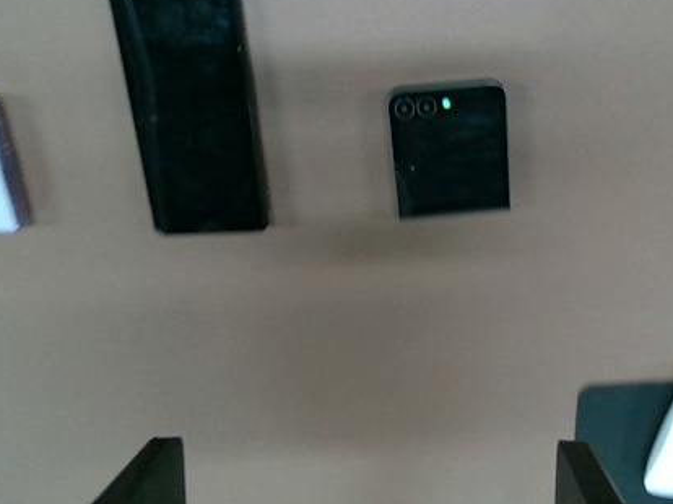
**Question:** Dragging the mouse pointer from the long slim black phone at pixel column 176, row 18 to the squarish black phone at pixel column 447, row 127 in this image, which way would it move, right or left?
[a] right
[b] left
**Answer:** a

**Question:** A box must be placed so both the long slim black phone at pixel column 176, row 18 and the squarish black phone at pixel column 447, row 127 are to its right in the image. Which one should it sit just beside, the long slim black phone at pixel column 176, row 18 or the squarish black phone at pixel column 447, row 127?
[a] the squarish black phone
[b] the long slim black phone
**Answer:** b

